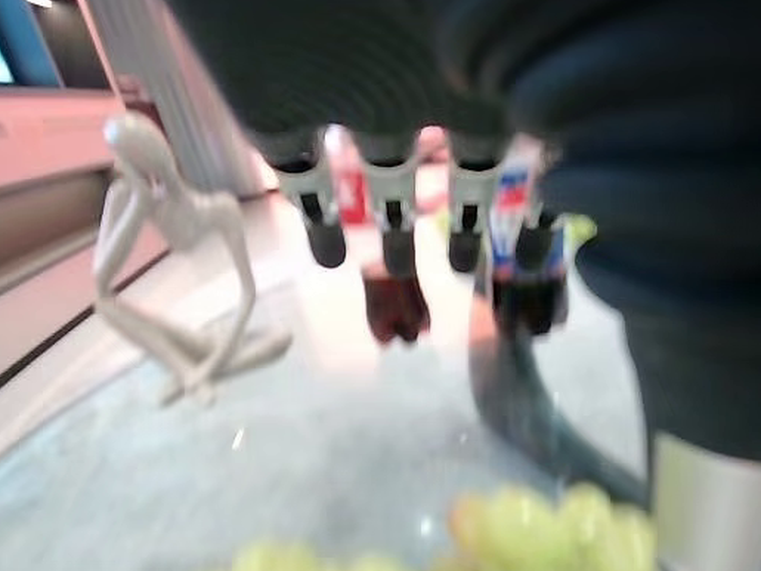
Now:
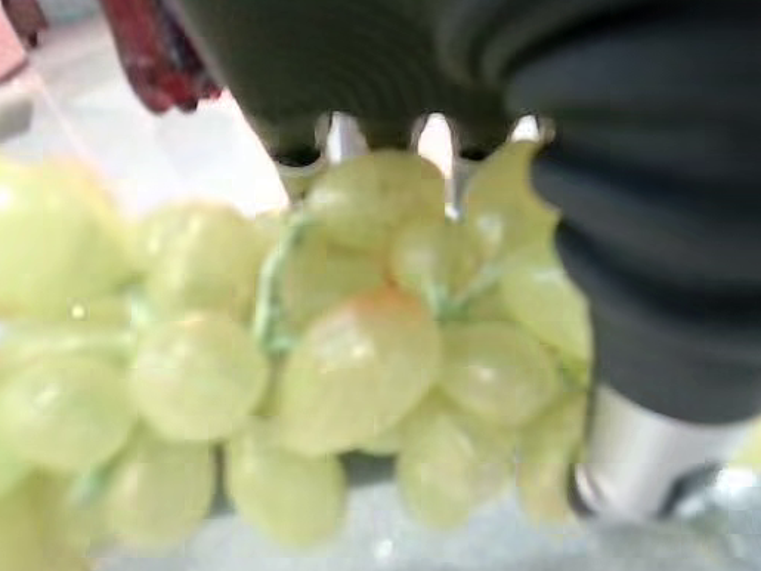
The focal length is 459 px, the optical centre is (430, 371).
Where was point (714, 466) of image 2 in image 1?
on the gripper
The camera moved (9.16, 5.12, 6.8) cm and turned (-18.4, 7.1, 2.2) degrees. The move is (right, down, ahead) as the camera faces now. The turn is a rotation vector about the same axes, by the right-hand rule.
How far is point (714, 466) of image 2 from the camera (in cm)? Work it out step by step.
Match in image 1: it moves with the camera, so can't triangulate
Estimated depth ≈ 7.0 cm
